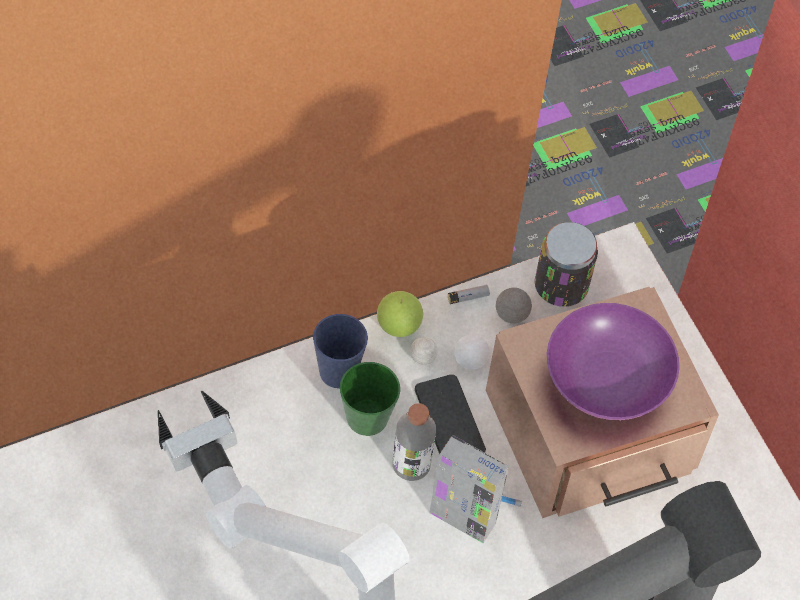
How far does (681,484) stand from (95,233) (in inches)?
40.27

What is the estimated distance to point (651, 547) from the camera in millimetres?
2565

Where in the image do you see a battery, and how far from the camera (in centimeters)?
(468, 294), 332.1 centimeters

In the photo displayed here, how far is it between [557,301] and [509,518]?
1.246 feet

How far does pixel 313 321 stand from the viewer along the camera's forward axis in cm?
397.3

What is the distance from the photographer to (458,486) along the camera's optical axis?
3017 millimetres

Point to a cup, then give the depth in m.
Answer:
(369, 396), 3.221 m

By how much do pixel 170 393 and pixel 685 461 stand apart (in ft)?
2.580

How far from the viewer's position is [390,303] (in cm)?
324.9

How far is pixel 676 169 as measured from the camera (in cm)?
426.3

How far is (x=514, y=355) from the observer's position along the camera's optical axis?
3088 millimetres

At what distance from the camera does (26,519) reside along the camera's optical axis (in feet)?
10.156

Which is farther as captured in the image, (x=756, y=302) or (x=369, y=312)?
(x=369, y=312)

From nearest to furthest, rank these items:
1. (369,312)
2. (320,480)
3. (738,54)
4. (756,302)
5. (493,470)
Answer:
(493,470) → (320,480) → (756,302) → (369,312) → (738,54)

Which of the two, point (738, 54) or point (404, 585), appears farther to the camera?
point (738, 54)

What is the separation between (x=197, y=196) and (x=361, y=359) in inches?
18.05

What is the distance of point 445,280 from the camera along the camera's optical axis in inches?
160.02

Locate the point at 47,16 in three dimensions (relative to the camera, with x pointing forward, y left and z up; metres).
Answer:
(2.916, 0.488, 0.393)

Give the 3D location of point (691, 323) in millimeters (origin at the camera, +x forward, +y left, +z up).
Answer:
(3337, -462, -37)
